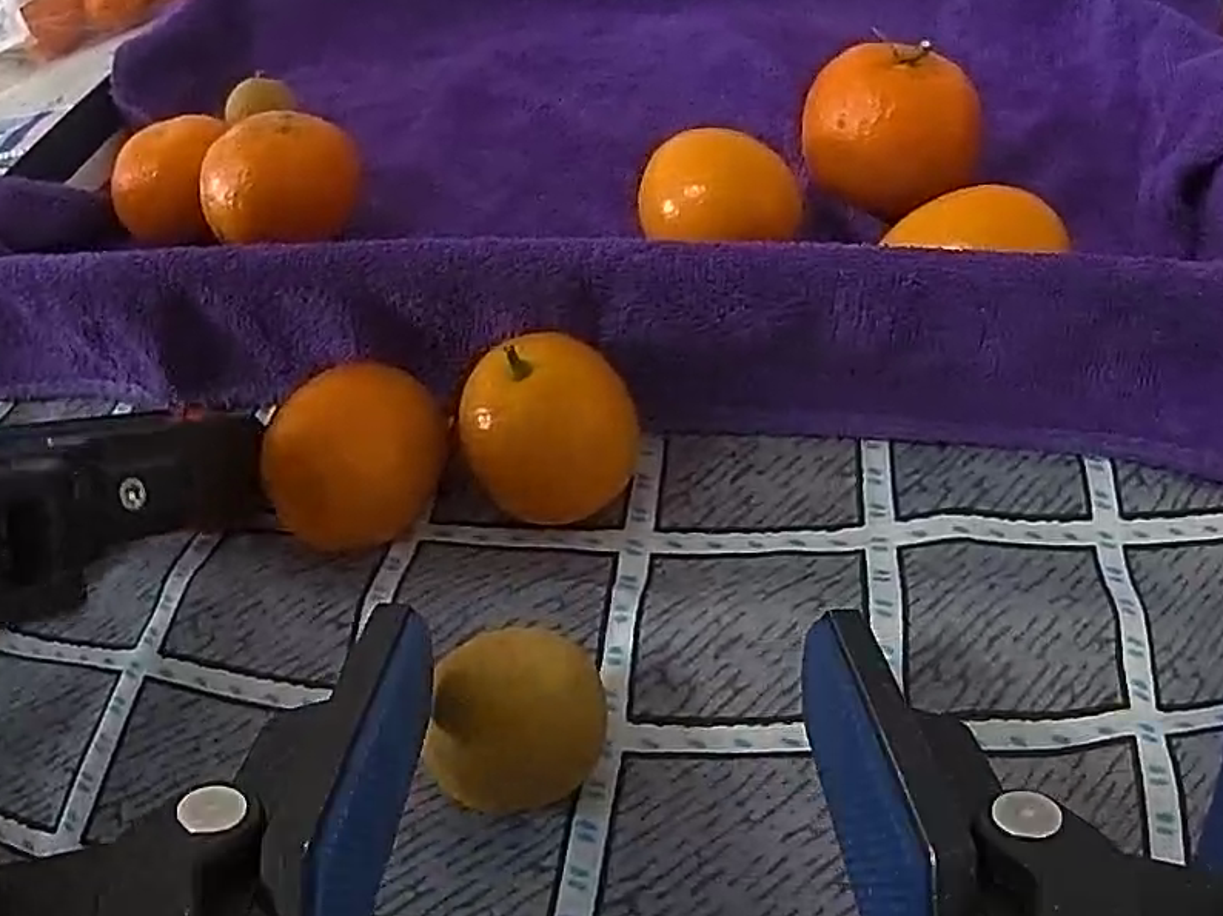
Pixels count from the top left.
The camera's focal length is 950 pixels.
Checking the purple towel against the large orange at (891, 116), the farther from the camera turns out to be the purple towel.
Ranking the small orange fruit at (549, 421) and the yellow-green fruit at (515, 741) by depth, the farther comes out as the small orange fruit.
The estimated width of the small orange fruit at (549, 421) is 2.9 centimetres.
